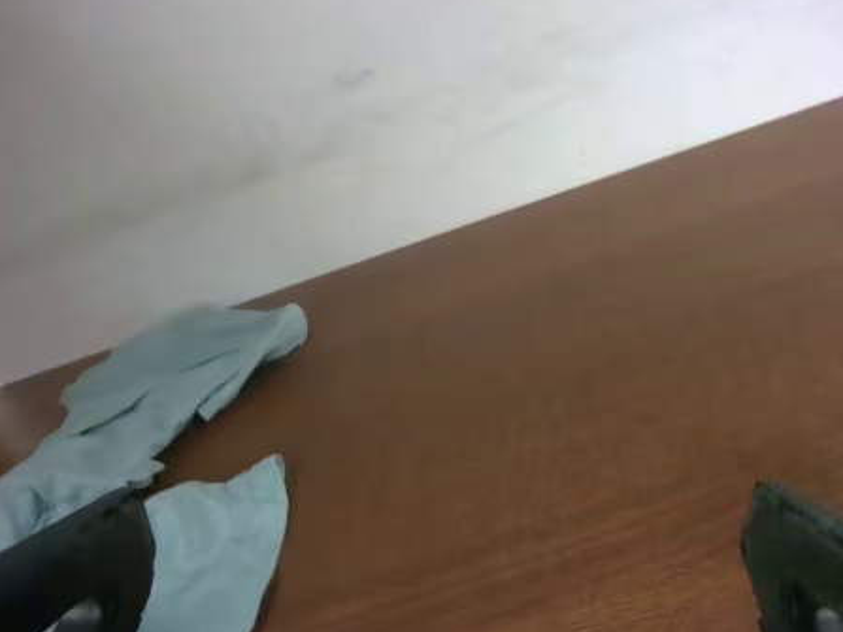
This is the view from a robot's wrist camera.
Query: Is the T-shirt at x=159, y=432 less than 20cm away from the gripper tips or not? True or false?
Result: false
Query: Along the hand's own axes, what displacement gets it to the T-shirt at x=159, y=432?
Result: 21.3cm to the left, 20.8cm down, 28.4cm forward
